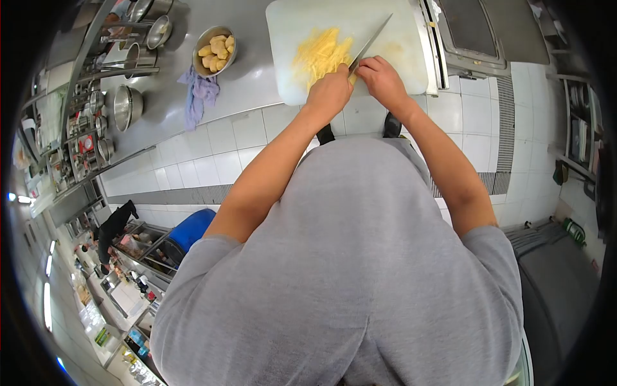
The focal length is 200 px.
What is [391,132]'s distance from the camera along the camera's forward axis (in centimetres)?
128.1

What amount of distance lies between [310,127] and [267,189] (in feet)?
0.450

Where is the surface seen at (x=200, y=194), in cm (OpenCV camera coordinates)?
(-131.4, 1.7, 206.3)

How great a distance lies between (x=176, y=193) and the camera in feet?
6.920

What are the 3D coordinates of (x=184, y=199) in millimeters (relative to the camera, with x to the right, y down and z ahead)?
(-1624, 82, 2133)

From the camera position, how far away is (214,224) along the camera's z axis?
31.6 cm

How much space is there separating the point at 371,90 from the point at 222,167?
1683 mm

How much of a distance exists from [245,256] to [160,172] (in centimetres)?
263.3

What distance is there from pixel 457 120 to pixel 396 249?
1.470 metres

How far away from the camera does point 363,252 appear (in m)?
0.167

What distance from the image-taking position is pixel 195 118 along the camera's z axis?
0.592 m

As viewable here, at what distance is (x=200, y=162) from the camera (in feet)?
5.895

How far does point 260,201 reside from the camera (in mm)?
341

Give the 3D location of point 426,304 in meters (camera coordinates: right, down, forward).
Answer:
(0.101, 0.098, 0.131)

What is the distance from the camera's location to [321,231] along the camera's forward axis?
205 millimetres

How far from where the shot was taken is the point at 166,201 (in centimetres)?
222.0

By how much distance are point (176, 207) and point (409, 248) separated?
2.936 meters
